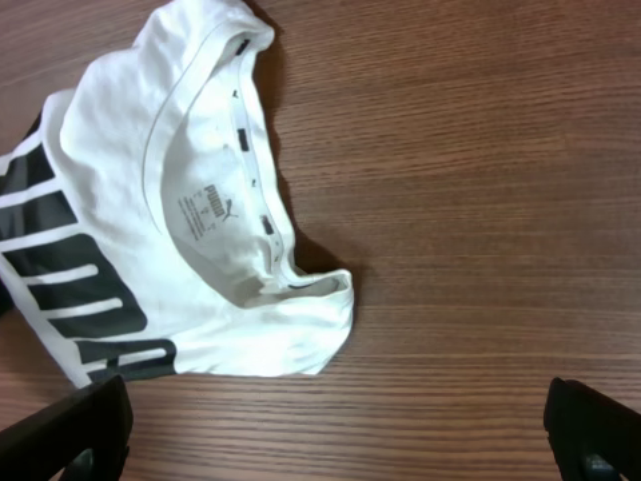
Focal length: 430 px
| est. distance the collar at [172, 118] to the spot at pixel [142, 47] | 41 mm |
| sensor-to-spot at pixel [126, 279] distance | 296 mm |
| viewer distance to the collar at [172, 118] | 260 mm |
| depth to the spot at pixel [142, 47] | 249 mm |
| the spot at pixel [87, 122] distance from lens | 256 mm |
